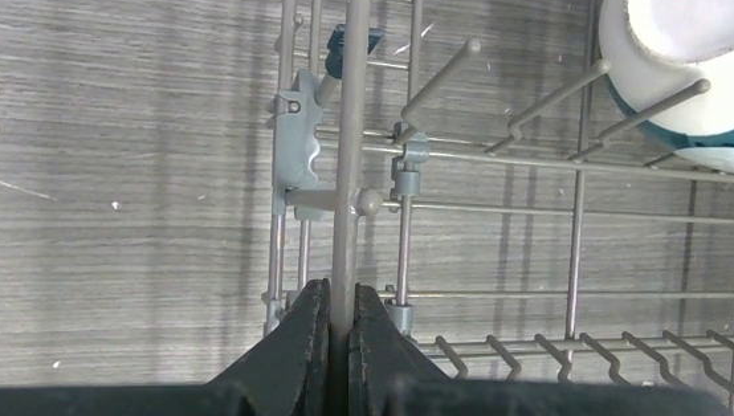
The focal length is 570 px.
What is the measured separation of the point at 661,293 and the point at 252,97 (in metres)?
0.257

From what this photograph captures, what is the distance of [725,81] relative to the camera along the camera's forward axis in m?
0.194

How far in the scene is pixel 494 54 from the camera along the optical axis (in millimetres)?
297

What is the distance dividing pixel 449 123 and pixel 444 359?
0.395 ft

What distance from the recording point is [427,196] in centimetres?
28.8

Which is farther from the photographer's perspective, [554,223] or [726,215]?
[726,215]

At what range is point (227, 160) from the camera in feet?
0.842

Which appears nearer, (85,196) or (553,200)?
(85,196)

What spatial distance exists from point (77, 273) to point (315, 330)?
174mm

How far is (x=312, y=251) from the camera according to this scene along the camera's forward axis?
0.268m

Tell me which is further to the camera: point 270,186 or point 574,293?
point 574,293

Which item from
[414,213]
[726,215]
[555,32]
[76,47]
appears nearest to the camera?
[76,47]

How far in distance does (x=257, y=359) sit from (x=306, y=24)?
20.5 centimetres

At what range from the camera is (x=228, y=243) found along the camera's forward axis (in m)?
0.258

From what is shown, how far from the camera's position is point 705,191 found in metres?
0.344

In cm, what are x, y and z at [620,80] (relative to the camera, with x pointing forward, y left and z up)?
(22.1, -9.6, 4.8)

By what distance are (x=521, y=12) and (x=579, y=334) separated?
6.95 inches

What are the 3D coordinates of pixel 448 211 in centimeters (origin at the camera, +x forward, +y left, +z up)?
(29.3, -4.1, -0.2)

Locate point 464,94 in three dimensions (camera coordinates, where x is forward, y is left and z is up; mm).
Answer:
(293, -49, 57)

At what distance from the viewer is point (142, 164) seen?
24.5 cm

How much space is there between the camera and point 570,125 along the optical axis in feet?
1.025

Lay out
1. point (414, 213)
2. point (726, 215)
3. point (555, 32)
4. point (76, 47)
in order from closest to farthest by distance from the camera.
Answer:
point (76, 47) → point (414, 213) → point (555, 32) → point (726, 215)

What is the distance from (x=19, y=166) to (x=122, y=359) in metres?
0.093
